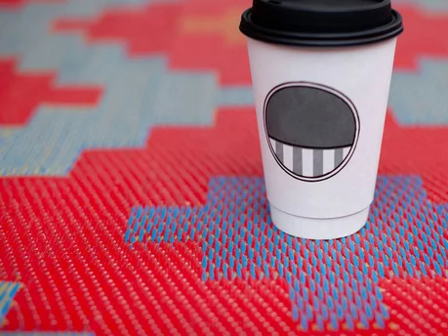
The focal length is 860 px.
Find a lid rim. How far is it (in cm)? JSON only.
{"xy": [321, 37], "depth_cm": 47.6}
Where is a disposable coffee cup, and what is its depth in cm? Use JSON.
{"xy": [320, 102], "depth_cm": 49.7}
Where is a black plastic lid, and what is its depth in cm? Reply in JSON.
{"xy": [320, 16], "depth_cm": 47.4}
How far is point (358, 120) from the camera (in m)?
0.510
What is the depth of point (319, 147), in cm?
50.9
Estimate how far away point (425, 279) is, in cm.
50.6
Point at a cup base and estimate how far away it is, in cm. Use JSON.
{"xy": [318, 225], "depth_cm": 54.0}
